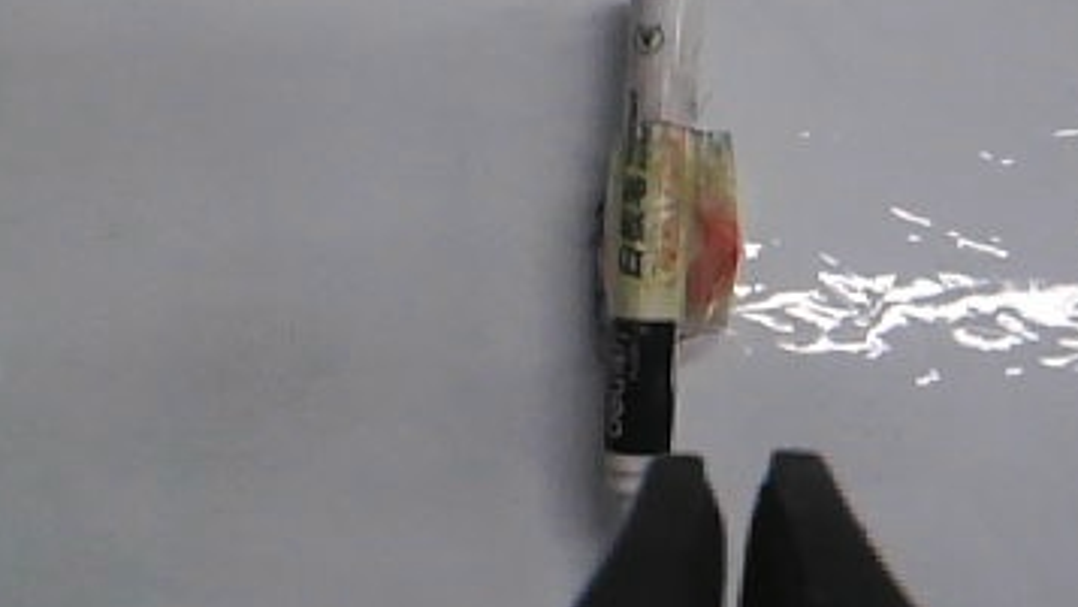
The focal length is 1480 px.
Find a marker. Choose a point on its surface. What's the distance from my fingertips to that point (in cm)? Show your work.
Where the fingertips would meet: pixel (733, 562), depth ≈ 11.6 cm
Marker: pixel (647, 228), depth ≈ 30.0 cm
Forward = object depth - fingertip depth = 30.0 - 11.6 = 18.4 cm
Right of the fingertips ≈ -1.8 cm
Down from the fingertips ≈ -1.5 cm
Straight-line distance = √(forward² + right² + down²) = √(18.4² + (-1.8)² + (-1.5)²) = 18.5 cm
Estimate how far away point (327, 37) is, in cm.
32.2
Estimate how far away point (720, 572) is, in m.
0.097
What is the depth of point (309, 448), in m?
0.318
